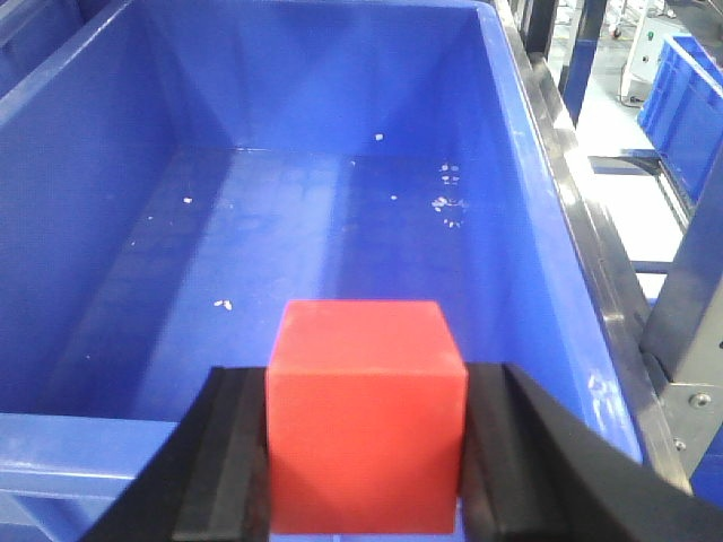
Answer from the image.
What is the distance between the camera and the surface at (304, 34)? The surface at (304, 34) sits 54.2 centimetres from the camera.
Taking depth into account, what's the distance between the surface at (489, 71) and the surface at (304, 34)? Taking depth into account, the surface at (489, 71) and the surface at (304, 34) are 20.2 centimetres apart.
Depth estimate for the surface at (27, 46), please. The photo places the surface at (27, 46) at a depth of 45.4 centimetres.
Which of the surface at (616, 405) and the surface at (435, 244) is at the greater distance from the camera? Looking at the surface at (616, 405) and the surface at (435, 244), the one further back is the surface at (435, 244).
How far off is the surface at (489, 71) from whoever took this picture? The distance between the camera and the surface at (489, 71) comes out to 43.1 centimetres.
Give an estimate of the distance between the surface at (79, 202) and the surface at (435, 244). Measured in 3D, the distance from the surface at (79, 202) to the surface at (435, 244) is 30.0 centimetres.
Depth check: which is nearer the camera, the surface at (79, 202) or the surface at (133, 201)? Measured from the camera, the closer of the surface at (79, 202) and the surface at (133, 201) is the surface at (79, 202).
